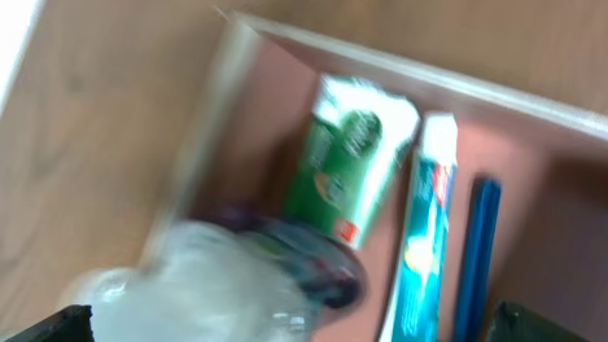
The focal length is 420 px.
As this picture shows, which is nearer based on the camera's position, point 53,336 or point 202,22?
point 53,336

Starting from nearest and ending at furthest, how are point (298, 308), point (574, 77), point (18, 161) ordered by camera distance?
point (298, 308), point (574, 77), point (18, 161)

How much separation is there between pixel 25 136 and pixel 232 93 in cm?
31.4

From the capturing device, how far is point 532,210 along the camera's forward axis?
22.7 centimetres

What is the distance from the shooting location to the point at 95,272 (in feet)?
1.163

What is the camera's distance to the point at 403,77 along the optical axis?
176 millimetres

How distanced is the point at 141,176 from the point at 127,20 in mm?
139

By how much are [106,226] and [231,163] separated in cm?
17.9

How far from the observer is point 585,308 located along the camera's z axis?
0.211 metres

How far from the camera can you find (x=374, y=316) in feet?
0.836

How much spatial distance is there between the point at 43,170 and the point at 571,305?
429 millimetres

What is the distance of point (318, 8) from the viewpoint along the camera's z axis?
0.288 m

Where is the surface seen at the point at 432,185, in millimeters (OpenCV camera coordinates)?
(68, 8, 228)

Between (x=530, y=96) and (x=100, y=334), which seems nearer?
(x=100, y=334)

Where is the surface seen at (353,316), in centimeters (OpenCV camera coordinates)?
(3.0, 9.0, 26.0)

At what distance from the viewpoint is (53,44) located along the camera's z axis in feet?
1.306

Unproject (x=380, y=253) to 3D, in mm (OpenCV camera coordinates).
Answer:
(46, 50, 256)

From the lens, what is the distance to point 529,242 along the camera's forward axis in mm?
226

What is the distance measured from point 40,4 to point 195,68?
0.716ft

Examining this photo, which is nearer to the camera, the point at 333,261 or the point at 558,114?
the point at 558,114

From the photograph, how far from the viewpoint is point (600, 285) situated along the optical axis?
0.210 m

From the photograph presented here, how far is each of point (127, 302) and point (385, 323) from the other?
0.522ft

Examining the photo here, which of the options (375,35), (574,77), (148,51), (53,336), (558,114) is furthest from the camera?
(148,51)
